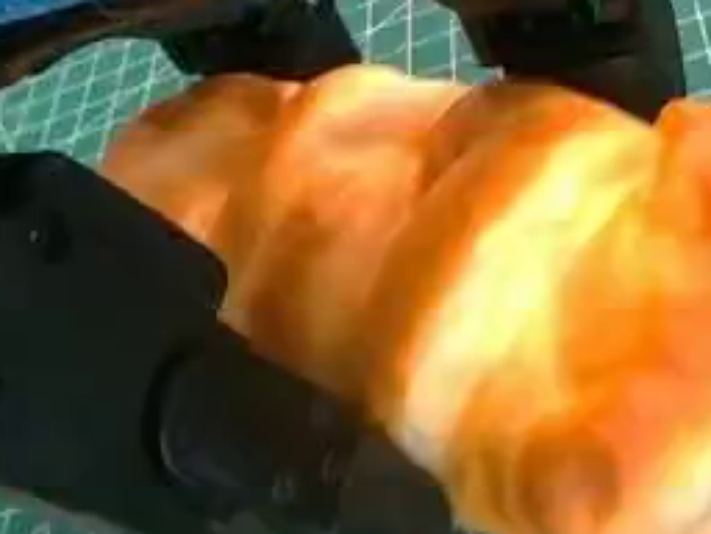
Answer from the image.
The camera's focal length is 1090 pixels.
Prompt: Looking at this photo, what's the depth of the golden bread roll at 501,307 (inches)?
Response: The golden bread roll at 501,307 sits about 4.8 inches away.

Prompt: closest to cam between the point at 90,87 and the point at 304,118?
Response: The point at 304,118 is closest.

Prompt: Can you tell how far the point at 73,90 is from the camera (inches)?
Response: It's about 11.3 inches away.

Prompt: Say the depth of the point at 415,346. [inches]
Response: Roughly 4.8 inches.

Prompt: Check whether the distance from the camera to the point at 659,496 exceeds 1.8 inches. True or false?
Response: true

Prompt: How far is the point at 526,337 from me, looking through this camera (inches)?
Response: Close to 4.8 inches.

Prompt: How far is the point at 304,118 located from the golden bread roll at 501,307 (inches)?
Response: Straight line: 1.4 inches.

